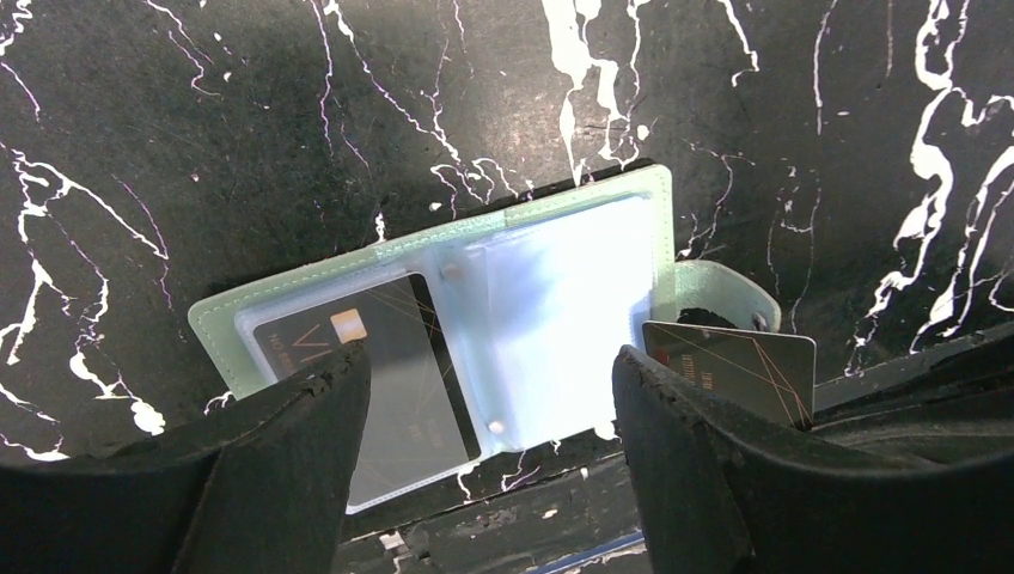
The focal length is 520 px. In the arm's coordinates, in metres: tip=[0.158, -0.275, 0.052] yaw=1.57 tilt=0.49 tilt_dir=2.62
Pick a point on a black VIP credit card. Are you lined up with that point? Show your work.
Black VIP credit card: at (747, 365)
Where the gripper would land: (469, 310)
Gap right in the image ≈ 0.086 m
Gap up in the image ≈ -0.015 m
Image right, in the arm's axes = (cos(yaw), sin(yaw)) = (cos(1.57), sin(1.57)) = (0.001, 1.000)
Image up, in the arm's axes = (-sin(yaw), cos(yaw)) = (-1.000, 0.001)
Move = gap right × image right + gap up × image up = 0.086 × (0.001, 1.000) + (-0.015) × (-1.000, 0.001) = (0.015, 0.086) m
Goal = tip + move = (0.158, -0.275) + (0.015, 0.086) = (0.173, -0.189) m
Length of the move = √(0.015² + 0.086²) = 0.087 m
Lined up (within 0.02 m)? 0.087 ≥ 0.02, so no
